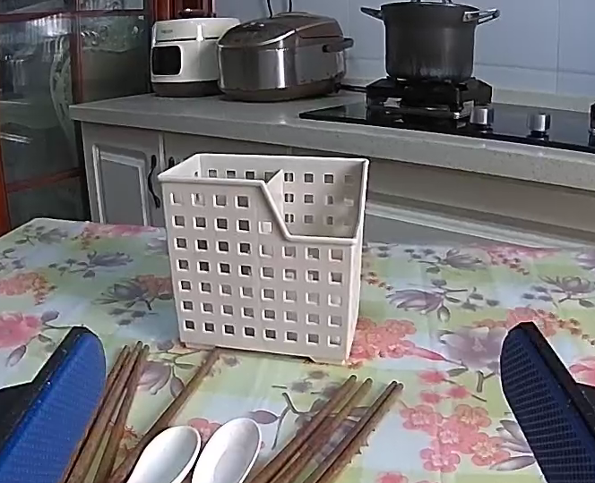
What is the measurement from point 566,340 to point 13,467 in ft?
1.528

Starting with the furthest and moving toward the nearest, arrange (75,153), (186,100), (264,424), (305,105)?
(75,153) > (186,100) > (305,105) > (264,424)

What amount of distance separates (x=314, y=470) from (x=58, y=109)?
5.181ft

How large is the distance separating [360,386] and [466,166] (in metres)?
0.495

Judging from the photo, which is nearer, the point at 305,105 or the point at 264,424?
the point at 264,424

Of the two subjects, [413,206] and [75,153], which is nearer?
[413,206]

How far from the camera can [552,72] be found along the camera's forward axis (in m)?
1.192

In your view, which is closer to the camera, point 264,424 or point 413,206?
point 264,424

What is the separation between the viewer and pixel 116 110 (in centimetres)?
131.5

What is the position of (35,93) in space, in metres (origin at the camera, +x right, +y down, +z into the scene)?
(-0.801, -0.436, 1.507)

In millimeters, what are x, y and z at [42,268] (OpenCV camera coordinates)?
(-299, 37, 603)

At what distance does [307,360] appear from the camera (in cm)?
43.9

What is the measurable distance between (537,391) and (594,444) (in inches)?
0.89

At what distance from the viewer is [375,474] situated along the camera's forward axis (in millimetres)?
315

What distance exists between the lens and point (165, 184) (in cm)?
40.0

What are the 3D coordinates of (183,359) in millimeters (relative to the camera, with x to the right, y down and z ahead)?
(-93, 97, 438)

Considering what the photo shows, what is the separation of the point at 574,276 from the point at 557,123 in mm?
490

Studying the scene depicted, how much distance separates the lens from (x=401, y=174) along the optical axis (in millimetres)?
890

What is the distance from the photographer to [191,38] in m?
1.415

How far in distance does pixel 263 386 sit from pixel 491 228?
54.2cm

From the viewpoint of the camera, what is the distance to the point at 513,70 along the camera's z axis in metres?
1.255

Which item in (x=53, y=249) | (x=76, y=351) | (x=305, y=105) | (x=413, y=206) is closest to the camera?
(x=76, y=351)

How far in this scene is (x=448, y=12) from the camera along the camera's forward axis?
38.53 inches
